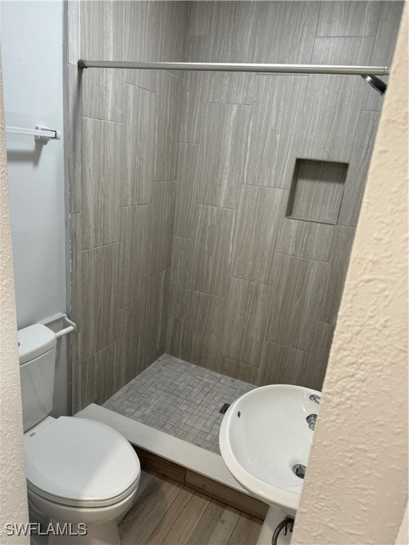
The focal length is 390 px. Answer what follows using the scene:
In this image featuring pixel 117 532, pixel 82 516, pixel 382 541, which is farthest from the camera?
pixel 117 532

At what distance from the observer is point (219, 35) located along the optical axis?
223 centimetres

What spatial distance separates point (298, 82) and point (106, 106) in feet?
3.33

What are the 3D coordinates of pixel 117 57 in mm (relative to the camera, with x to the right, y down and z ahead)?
(-411, -1017, 1862)

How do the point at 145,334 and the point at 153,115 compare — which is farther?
the point at 145,334

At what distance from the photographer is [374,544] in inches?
18.9

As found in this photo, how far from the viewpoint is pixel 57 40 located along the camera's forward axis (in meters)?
1.55

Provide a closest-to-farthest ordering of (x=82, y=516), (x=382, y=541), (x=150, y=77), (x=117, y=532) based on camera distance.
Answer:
(x=382, y=541) < (x=82, y=516) < (x=117, y=532) < (x=150, y=77)

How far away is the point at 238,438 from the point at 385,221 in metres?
1.10

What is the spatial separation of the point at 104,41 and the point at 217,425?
2029 millimetres

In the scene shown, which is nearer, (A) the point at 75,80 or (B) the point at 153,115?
(A) the point at 75,80

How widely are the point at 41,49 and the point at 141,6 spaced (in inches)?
27.9

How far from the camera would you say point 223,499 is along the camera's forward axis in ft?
6.19

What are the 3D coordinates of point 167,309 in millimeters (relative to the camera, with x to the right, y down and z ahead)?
(-263, 268, 2840)

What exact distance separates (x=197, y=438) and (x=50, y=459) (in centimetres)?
85

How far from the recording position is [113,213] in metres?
2.05

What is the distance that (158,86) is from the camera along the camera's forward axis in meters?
2.19

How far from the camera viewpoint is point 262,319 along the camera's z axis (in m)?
2.53

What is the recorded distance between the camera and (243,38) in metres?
2.18

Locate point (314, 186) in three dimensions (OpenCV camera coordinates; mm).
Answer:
(633, -490, 2260)

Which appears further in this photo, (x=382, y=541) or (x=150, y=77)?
(x=150, y=77)

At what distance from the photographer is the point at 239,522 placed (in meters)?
1.81

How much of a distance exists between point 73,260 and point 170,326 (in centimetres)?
117
